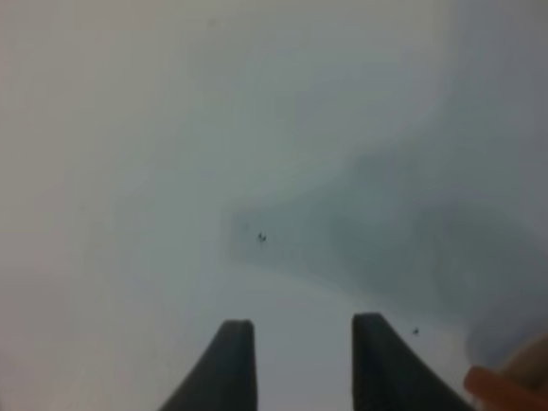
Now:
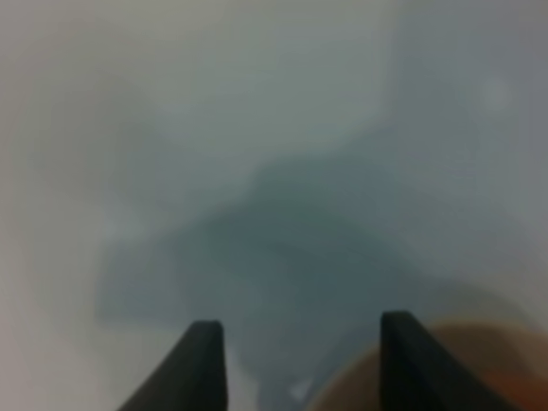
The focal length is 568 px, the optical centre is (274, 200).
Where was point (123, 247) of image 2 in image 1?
[386, 240]
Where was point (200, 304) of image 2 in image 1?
[430, 288]
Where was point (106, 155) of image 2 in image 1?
[384, 178]
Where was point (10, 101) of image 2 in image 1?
[330, 133]
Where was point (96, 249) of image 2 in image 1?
[368, 238]
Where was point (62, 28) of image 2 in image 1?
[370, 92]
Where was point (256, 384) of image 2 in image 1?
[460, 349]
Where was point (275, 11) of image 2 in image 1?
[509, 105]
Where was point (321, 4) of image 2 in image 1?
[540, 105]
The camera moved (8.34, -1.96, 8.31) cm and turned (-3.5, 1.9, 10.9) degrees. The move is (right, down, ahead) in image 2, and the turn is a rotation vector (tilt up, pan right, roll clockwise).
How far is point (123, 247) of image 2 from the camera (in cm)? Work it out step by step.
Match in image 1: (386, 240)
Lens distortion: small
Without the rotation = (386, 240) rotated by (3.5, -1.9, -10.9) degrees = (369, 185)
Disparity in x = 369 - 123 = 246 px
Pixels from centre = 369 - 274 = 95 px
Depth = (focal length · move right - pixels from centre · move ahead) / disparity = (568 · 8.34 - 95 · 8.31) / 246 = (4737.12 - 789.45) / 246 = 3947.67 / 246 = 16.0 cm
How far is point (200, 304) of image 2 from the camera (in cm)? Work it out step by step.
Match in image 1: (430, 288)
Lens distortion: small
Without the rotation = (430, 288) rotated by (3.5, -1.9, -10.9) degrees = (419, 224)
Disparity in x = 419 - 200 = 219 px
Pixels from centre = 419 - 274 = 145 px
Depth = (focal length · move right - pixels from centre · move ahead) / disparity = (568 · 8.34 - 145 · 8.31) / 219 = (4737.12 - 1204.95) / 219 = 3532.17 / 219 = 16.1 cm
